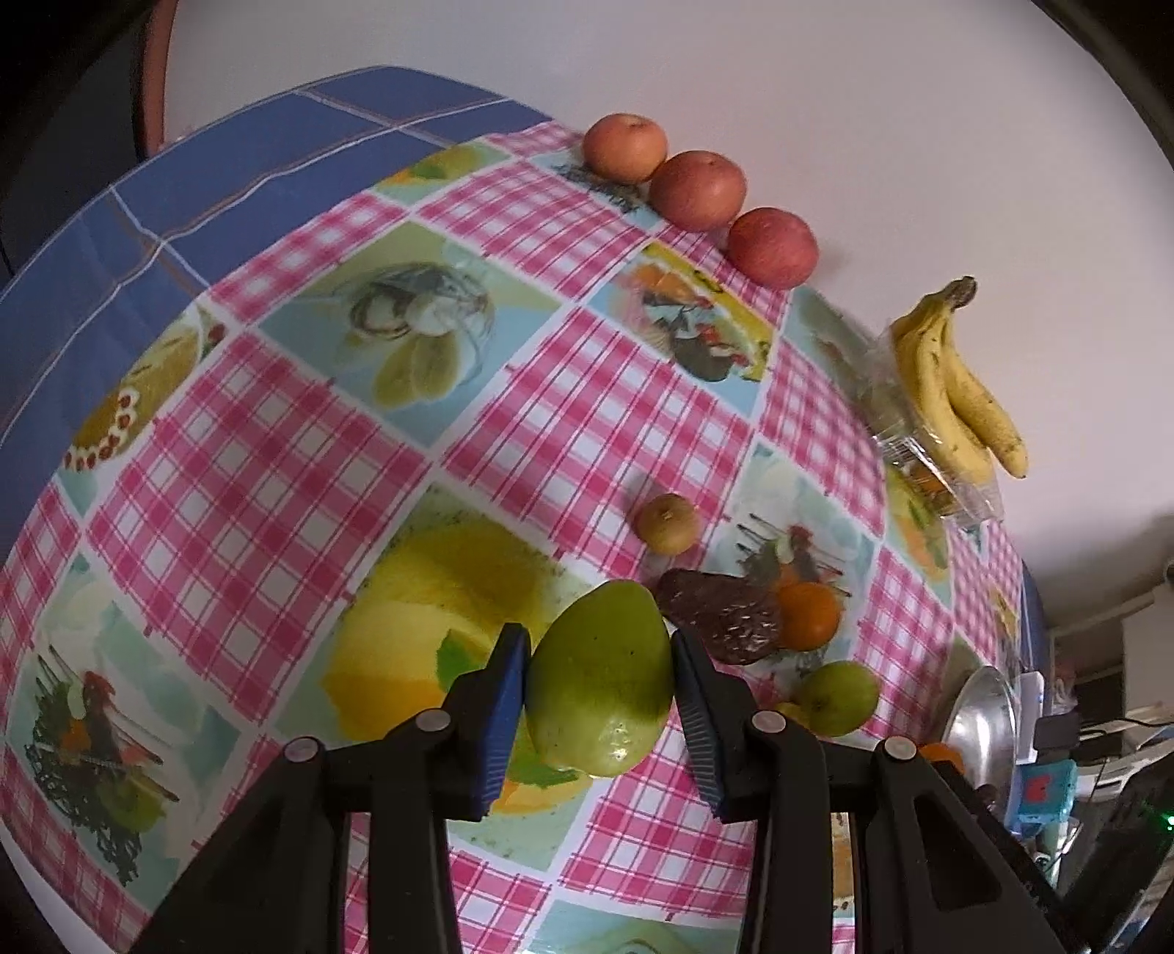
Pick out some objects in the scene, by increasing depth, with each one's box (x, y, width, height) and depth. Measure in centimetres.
1. small brown round fruit: [635, 493, 67, 63]; 18.2 cm
2. small orange fruit: [776, 582, 66, 69]; 18.6 cm
3. small brown round fruit: [582, 113, 86, 72]; 27.1 cm
4. red apple: [649, 150, 98, 82]; 27.6 cm
5. red apple: [726, 207, 93, 82]; 28.7 cm
6. clear plastic container: [856, 329, 147, 200]; 28.8 cm
7. yellow banana bunch: [890, 277, 137, 207]; 29.0 cm

